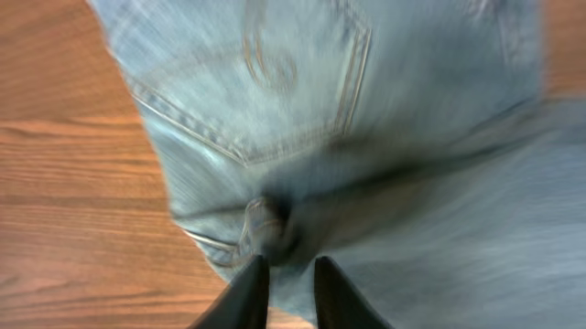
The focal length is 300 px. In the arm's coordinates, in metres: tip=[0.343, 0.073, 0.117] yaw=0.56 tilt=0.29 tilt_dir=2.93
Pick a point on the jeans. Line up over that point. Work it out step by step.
Jeans: at (354, 110)
Spot straight below the gripper: (326, 173)
Error right in the image ≈ 0.017 m
Error up in the image ≈ 0.046 m
Image right, in the arm's axes = (cos(yaw), sin(yaw)) = (cos(0.56), sin(0.56)) = (0.847, 0.531)
Image up, in the arm's axes = (-sin(yaw), cos(yaw)) = (-0.531, 0.847)
Move = error right × image right + error up × image up = 0.017 × (0.847, 0.531) + 0.046 × (-0.531, 0.847) = (-0.010, 0.048) m
Goal = tip + move = (0.343, 0.073) + (-0.010, 0.048) = (0.333, 0.121) m
Length of the move = √((-0.010)² + 0.048²) = 0.049 m
Lined up before moving (within 0.02 m)? 0.049 ≥ 0.02, so no
